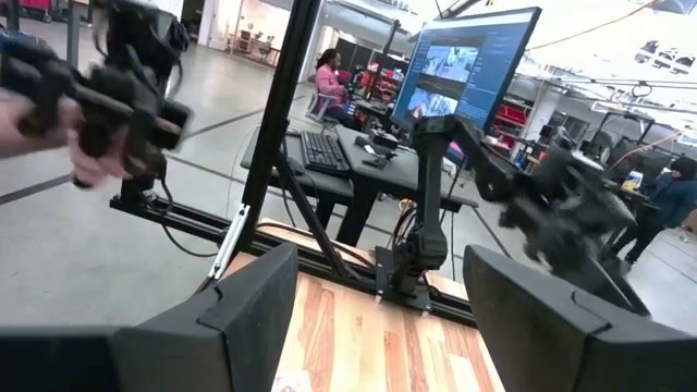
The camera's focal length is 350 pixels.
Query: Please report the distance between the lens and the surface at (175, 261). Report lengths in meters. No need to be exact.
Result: 1.97 meters.
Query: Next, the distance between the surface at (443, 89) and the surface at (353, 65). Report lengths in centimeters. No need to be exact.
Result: Best guess: 364 centimeters.
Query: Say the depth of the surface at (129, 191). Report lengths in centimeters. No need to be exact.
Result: Its depth is about 73 centimeters.
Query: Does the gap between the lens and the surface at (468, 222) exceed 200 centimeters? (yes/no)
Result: Yes
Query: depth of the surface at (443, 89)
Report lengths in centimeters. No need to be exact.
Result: The camera is 118 centimeters from the surface at (443, 89).
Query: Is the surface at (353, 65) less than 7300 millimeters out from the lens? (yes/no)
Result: Yes
